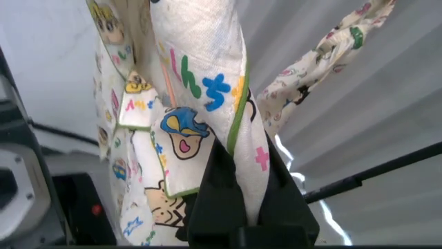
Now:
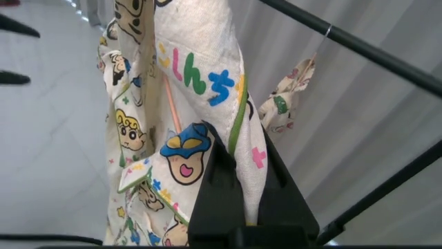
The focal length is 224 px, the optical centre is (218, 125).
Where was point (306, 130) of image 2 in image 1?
[336, 92]
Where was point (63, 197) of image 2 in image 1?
[84, 103]
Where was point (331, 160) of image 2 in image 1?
[352, 128]
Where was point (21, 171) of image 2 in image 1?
[45, 70]
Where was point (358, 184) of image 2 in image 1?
[372, 156]
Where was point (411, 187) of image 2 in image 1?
[428, 171]
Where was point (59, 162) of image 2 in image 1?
[82, 70]
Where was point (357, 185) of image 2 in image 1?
[371, 157]
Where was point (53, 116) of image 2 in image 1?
[79, 22]
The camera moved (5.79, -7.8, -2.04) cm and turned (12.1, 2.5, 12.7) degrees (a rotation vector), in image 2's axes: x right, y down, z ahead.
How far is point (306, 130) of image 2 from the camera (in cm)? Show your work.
Match in image 1: (336, 92)
Lens distortion: small
Corrected for the turn = (336, 92) rotated by (-12.1, -2.5, -12.7) degrees = (317, 116)
Parallax in y = 116 − 130 = -14 px
Pixels from centre = 116 − 125 = -9 px
Depth = (focal length × move down − pixels from centre × move ahead) / parallax = (224 × (-7.8) − (-9) × (-2.04)) / (-14) = (-1747.2 − 18.36) / (-14) = -1765.56 / (-14) = 126.1 cm
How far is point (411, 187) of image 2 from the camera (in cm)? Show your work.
Match in image 1: (428, 171)
Lens distortion: too large to triangulate
Depth by eye ≈ 96.2 cm
